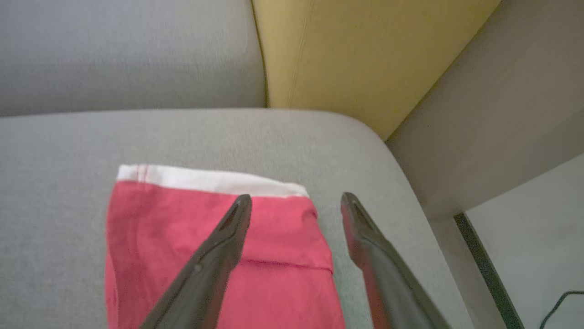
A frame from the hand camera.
How much is the distance from the spot at pixel (367, 116) to the spot at pixel (137, 89) in centimeters?
40.3

Which is at a greater distance from the camera, the spot at pixel (340, 49) or the spot at pixel (137, 89)?
spot at pixel (137, 89)

I want to know how far the spot at pixel (57, 298) is from the camera. Report lengths in centimeters.
15.0

